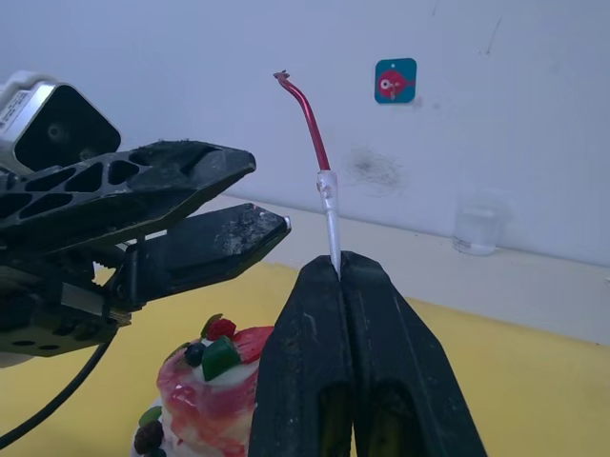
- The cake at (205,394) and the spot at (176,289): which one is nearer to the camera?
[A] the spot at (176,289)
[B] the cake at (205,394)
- A
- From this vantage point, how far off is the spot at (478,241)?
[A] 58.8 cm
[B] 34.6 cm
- A
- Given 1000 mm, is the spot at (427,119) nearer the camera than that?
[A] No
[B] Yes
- B
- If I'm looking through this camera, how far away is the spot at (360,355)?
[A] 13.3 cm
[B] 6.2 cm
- B
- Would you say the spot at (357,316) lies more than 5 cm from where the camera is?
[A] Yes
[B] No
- A
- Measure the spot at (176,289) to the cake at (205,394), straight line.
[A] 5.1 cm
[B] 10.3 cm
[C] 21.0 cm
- B
